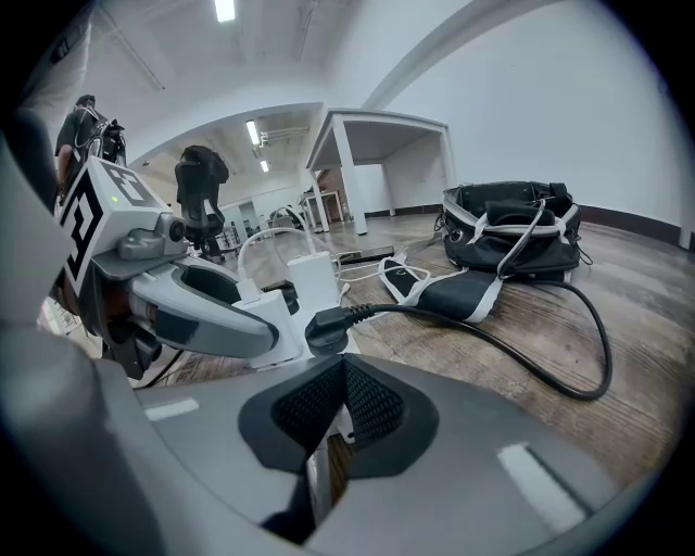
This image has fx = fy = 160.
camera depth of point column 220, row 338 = 8 centimeters
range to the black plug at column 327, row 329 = 13 centimeters
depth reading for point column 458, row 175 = 108 centimeters
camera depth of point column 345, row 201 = 363 centimeters
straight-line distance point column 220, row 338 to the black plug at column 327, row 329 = 8 centimeters
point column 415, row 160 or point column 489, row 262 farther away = point column 415, row 160
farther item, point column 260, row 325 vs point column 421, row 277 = point column 421, row 277
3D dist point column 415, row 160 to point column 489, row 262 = 174 centimeters
